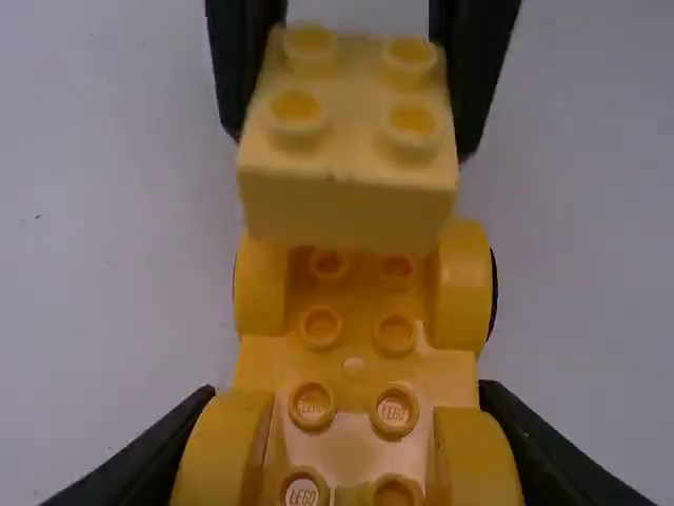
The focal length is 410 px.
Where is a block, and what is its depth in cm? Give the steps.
Position in the image: (348, 163)
Edge pixels: (243, 130), (455, 147)
Size in pixels = √((455 - 243)² + (147 - 130)²) = 213 px
Real size ≈ 3.0 cm
Distance from the camera = focal length × real size / size in pixels = 410 × 3.0 / 213 = 5.8 cm
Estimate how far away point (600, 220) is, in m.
0.14
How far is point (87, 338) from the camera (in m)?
0.11
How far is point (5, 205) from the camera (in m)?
0.14
